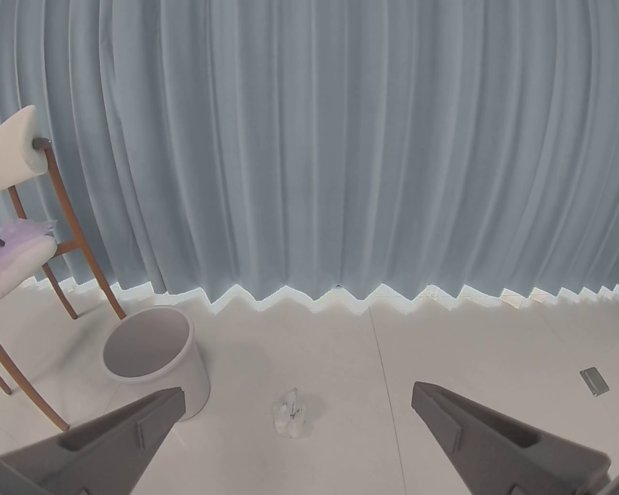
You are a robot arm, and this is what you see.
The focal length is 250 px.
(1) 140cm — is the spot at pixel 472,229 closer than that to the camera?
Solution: Yes
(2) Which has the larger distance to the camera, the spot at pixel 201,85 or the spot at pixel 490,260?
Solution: spot at pixel 490,260
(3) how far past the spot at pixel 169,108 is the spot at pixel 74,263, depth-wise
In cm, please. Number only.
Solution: 29.5
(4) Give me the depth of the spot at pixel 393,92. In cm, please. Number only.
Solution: 59.0
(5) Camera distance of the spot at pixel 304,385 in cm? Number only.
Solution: 61.1
